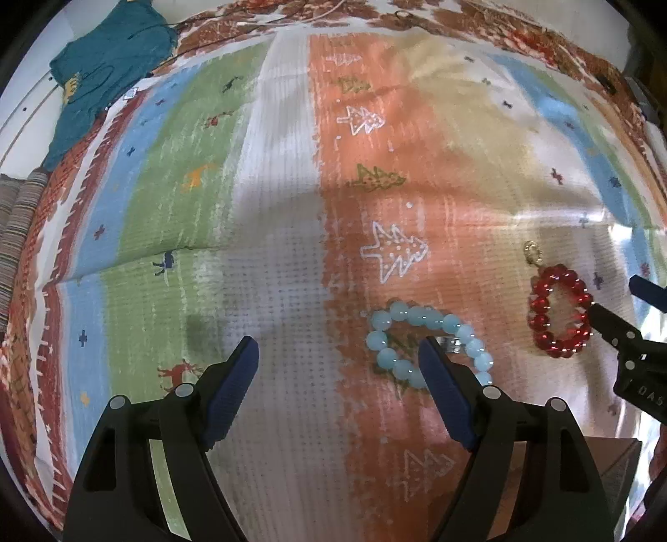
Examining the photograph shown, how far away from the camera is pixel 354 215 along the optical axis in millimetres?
151

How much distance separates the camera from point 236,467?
0.352 feet

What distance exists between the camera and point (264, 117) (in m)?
0.200

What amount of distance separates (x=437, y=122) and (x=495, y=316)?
0.176 meters

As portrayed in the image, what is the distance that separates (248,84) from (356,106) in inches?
5.55

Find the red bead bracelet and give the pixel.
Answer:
[559,316]

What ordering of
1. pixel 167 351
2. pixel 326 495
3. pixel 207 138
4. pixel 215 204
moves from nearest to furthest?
pixel 326 495 → pixel 167 351 → pixel 215 204 → pixel 207 138

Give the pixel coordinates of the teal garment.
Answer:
[104, 70]

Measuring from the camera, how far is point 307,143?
18.7cm

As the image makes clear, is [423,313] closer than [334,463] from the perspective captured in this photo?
No

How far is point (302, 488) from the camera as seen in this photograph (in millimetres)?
103

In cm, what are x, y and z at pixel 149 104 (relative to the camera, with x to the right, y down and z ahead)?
(-29.7, -26.7, 25.0)

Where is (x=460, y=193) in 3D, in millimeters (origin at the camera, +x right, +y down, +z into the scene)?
(88, -59, 163)

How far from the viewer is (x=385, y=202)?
0.152 m

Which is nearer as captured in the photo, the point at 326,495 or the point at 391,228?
the point at 326,495

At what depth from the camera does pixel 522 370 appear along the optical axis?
4.96 inches

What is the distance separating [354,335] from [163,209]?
0.179 meters

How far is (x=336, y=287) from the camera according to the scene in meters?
0.145

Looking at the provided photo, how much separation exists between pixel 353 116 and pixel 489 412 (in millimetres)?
230
